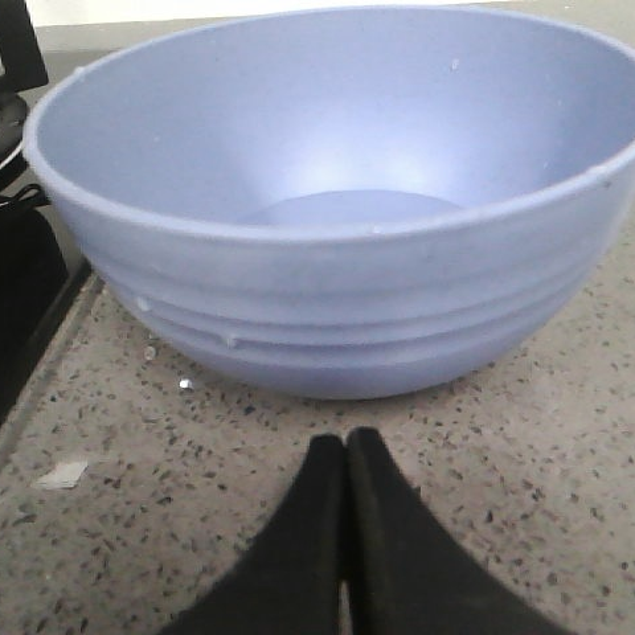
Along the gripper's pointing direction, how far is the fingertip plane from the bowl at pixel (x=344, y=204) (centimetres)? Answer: The bowl at pixel (x=344, y=204) is 13.6 centimetres ahead.
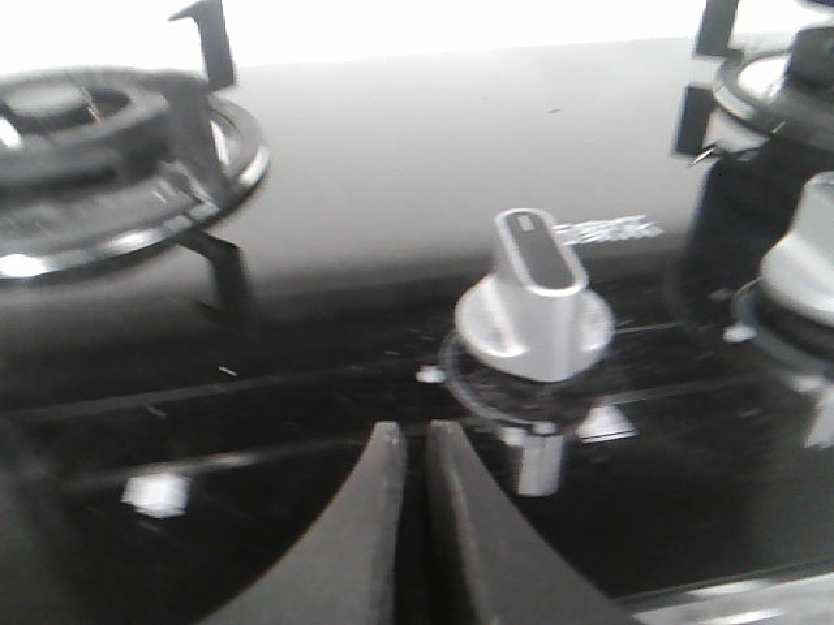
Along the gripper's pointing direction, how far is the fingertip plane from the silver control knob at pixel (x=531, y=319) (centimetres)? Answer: The silver control knob at pixel (x=531, y=319) is 5.4 centimetres ahead.
